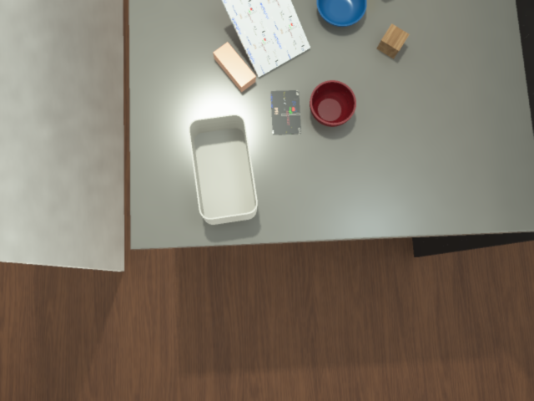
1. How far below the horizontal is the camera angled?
around 81 deg
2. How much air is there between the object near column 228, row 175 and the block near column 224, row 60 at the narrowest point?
around 70mm
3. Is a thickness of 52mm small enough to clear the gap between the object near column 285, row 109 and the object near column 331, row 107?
no
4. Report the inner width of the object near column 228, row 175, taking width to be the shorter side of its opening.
around 94mm
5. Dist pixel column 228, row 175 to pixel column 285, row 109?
around 166mm
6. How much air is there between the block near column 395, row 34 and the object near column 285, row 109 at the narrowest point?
around 176mm
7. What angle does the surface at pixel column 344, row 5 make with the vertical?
around 90 deg
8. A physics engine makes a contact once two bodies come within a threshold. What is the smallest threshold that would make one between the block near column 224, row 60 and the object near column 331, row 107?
around 109mm
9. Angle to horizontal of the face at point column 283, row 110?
around 0 deg
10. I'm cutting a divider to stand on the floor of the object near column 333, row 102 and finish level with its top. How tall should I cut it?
around 41mm
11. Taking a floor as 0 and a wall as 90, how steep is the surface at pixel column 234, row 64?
around 0 deg
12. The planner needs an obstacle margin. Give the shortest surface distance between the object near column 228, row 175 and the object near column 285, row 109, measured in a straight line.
around 51mm
